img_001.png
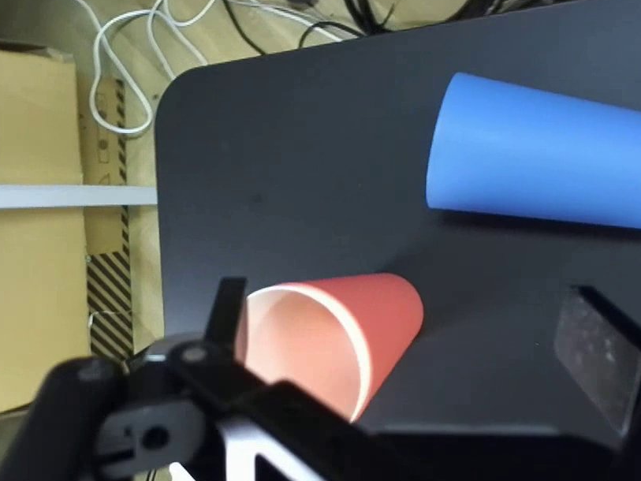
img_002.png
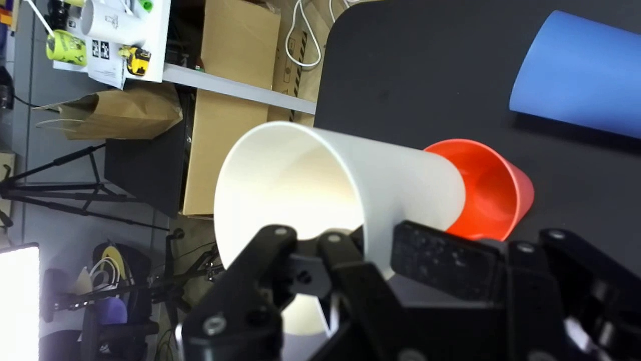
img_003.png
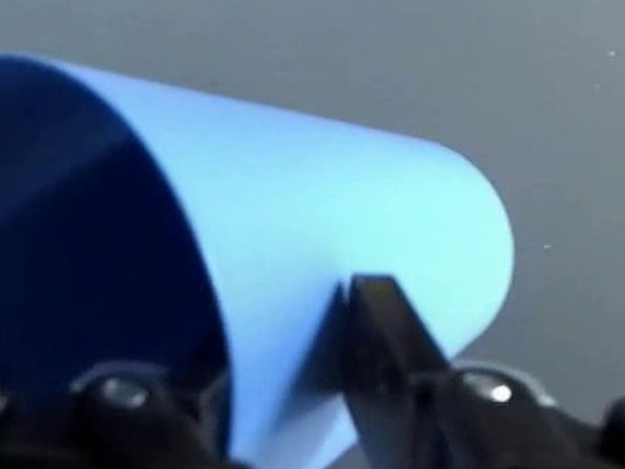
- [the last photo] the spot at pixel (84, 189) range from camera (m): 0.221
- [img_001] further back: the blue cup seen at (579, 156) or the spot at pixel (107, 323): spot at pixel (107, 323)
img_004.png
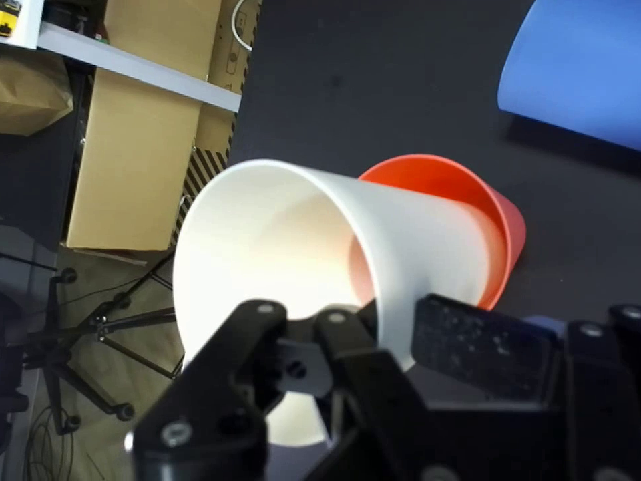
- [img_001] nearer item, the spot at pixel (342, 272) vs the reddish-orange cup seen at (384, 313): reddish-orange cup seen at (384, 313)
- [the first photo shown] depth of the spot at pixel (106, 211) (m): 1.488
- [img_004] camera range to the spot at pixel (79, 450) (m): 2.068
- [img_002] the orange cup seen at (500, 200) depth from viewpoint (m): 0.377
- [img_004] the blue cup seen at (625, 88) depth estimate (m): 0.257
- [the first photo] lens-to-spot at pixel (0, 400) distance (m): 1.210
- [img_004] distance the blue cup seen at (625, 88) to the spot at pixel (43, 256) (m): 2.257
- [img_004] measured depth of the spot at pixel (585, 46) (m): 0.260
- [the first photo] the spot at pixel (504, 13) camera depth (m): 0.406
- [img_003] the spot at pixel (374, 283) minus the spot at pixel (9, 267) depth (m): -0.042
